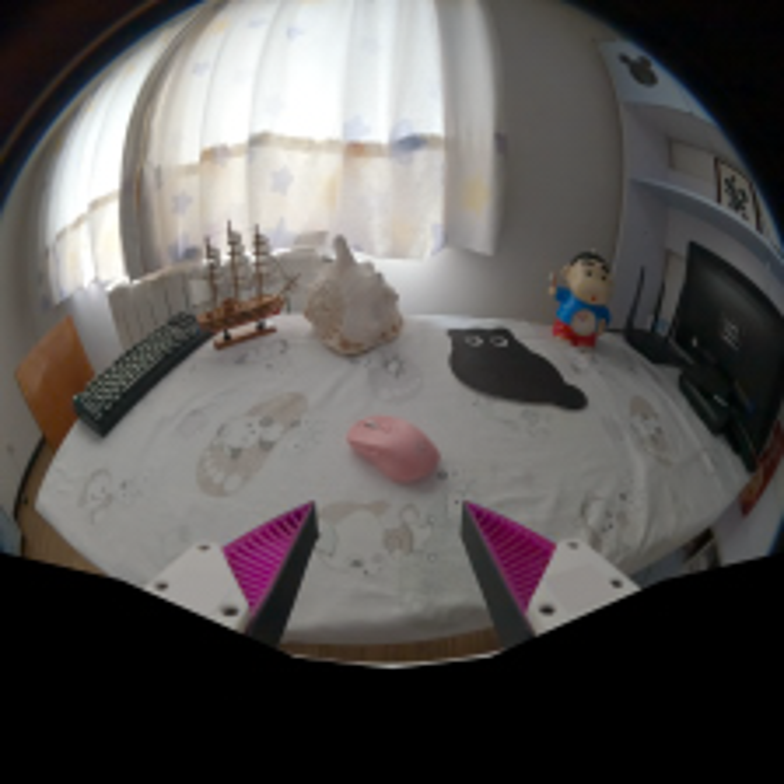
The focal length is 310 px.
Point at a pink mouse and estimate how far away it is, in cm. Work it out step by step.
Location: (397, 449)
Endpoints: (362, 420), (428, 473)
Span in pixels = sqrt((428 - 362)^2 + (473 - 420)^2) = 85 px
Actual span: about 9.6 cm
Distance = focal length * actual span / span in pixels = 310 * 9.6 / 85 = 35.0 cm
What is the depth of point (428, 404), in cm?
43.1
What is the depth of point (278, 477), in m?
0.31
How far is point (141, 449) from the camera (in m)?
0.30
